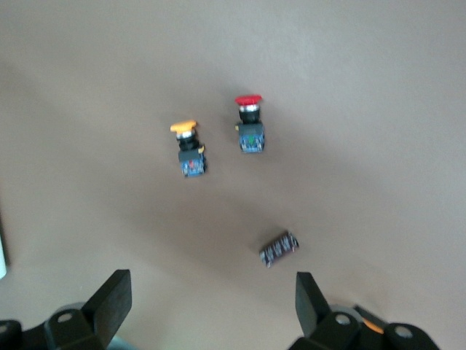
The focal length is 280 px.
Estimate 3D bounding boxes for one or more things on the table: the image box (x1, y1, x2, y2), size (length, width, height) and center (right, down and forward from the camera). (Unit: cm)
1. black rectangular component: [259, 231, 299, 268]; [6.4, 2.5, 3.0]; [7.4, 11.9, 46.0] cm

